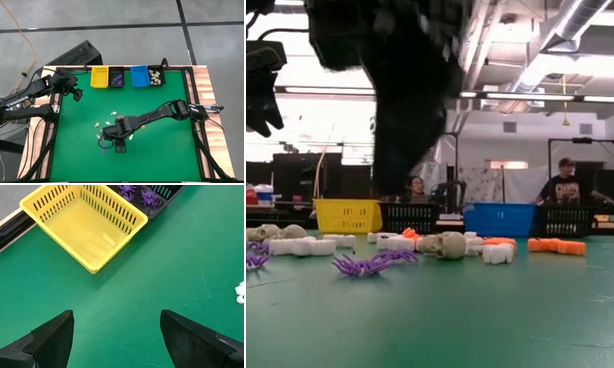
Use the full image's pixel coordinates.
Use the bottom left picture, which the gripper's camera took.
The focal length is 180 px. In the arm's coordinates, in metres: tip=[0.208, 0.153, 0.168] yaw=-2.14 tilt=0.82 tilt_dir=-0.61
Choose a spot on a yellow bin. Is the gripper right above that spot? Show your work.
Yellow bin: pixel (84, 225)
Spot straight below the gripper: (103, 353)
Error right in the image ≈ -0.033 m
Error up in the image ≈ 0.198 m
Image right, in the arm's axes = (cos(yaw), sin(yaw)) = (cos(-2.14), sin(-2.14)) = (-0.539, -0.842)
Image up, in the arm's axes = (-sin(yaw), cos(yaw)) = (0.842, -0.539)
Move = error right · image right + error up · image up = -0.033 · (-0.539, -0.842) + 0.198 · (0.842, -0.539) = (0.185, -0.079) m
Target = tip + move = (0.208, 0.153) + (0.185, -0.079) = (0.393, 0.074) m
Length of the move = √(0.185² + (-0.079)²) = 0.201 m
Lined up (within 0.02 m)? 0.201 ≥ 0.02, so no
